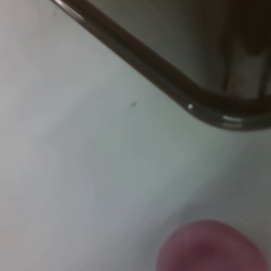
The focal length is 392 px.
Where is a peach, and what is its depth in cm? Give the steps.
Pixel: (213, 248)
Endpoints: (163, 245), (256, 245)
Span in the image = 256 - 163 = 93 px
True span ≈ 6.1 cm
Distance from the camera = focal length · true span / span in the image = 392 · 6.1 / 93 = 25.7 cm
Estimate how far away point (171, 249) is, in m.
0.267
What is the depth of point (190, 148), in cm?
29.1
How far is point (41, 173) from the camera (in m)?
0.309
